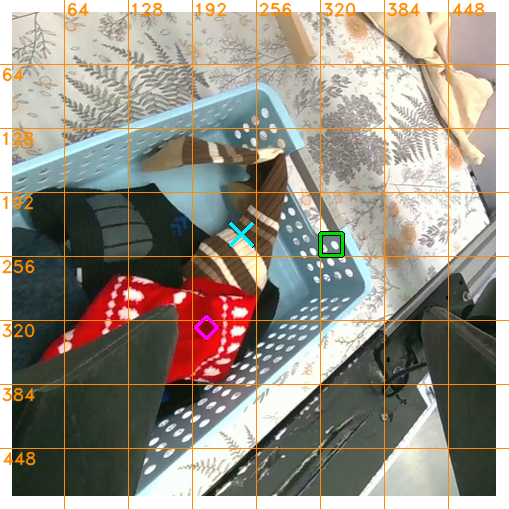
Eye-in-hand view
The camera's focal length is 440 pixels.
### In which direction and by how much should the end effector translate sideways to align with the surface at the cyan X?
Left 55 millimetres.

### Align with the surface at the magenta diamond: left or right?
Left.

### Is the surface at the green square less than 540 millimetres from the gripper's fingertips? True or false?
True.

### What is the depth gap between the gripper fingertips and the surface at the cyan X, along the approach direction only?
179 millimetres.

